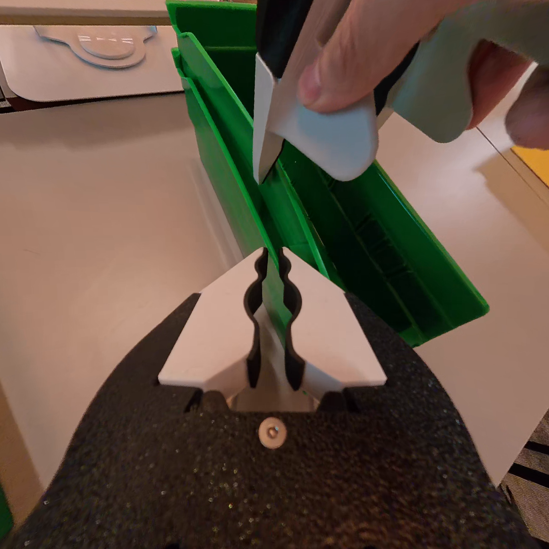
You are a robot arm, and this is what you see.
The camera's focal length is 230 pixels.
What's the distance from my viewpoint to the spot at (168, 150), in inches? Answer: 11 inches
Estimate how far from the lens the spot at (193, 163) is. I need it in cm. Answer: 28 centimeters
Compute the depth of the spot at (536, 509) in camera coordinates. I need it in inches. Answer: 37 inches
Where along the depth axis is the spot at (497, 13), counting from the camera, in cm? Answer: 7 centimeters
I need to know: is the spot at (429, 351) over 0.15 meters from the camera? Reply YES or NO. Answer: YES
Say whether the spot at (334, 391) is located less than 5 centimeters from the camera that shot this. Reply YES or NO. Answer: NO
